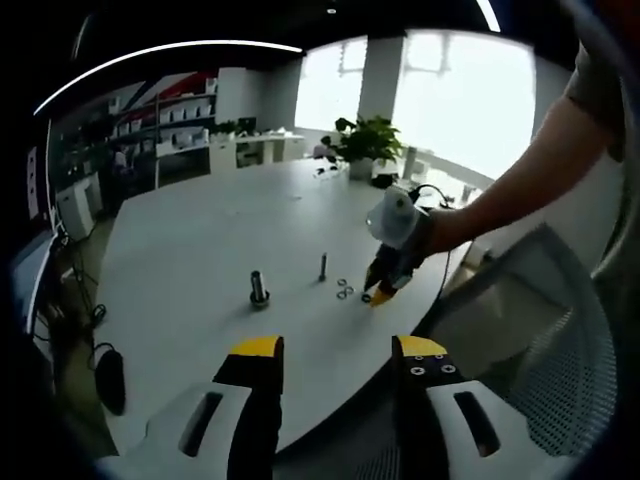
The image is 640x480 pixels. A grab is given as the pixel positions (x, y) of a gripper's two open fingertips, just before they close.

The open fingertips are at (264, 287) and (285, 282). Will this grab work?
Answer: No

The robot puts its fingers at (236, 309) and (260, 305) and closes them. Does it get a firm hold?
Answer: No

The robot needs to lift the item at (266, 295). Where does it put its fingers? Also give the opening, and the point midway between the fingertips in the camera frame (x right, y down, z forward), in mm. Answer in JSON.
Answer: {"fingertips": [[246, 281], [272, 295]], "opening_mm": 56, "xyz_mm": [-122, 71, 323]}

